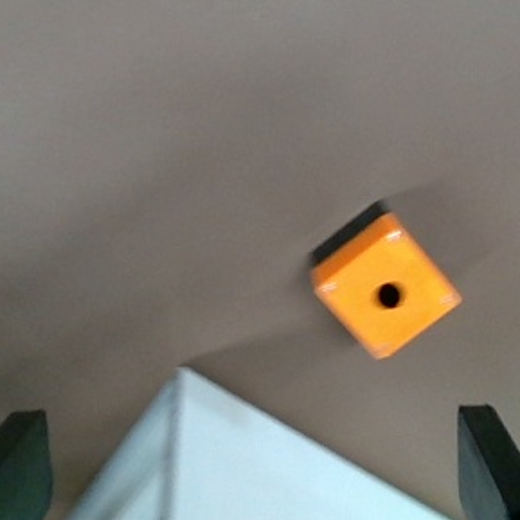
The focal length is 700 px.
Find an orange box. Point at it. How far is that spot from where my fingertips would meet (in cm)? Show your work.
Where the fingertips would meet: at (253, 421), depth ~ 16.4 cm
Orange box: at (373, 274), depth ~ 49.1 cm
Ahead = object depth - fingertip depth = 49.1 - 16.4 = 32.7 cm
Right of the fingertips ~ 6.3 cm
Down from the fingertips ~ 1.5 cm
Distance = sqrt(ahead**2 + right**2 + down**2) = sqrt(32.7**2 + 6.3**2 + 1.5**2) = 33.3 cm
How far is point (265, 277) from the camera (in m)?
0.552
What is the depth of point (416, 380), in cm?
59.1
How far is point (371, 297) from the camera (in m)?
0.496
